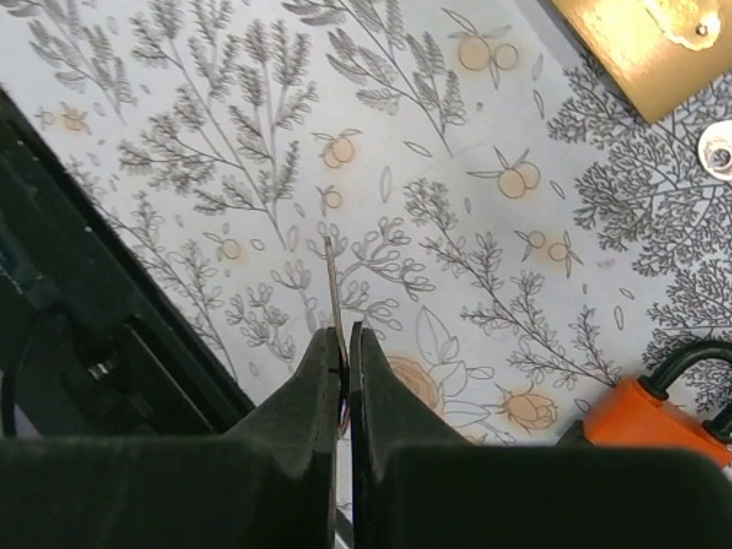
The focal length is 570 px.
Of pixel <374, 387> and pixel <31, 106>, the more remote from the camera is pixel <31, 106>.
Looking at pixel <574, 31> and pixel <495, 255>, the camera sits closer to pixel <574, 31>.
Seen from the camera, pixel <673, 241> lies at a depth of one hundred ninety-seven millimetres.
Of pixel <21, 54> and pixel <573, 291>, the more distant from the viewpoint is pixel <21, 54>.
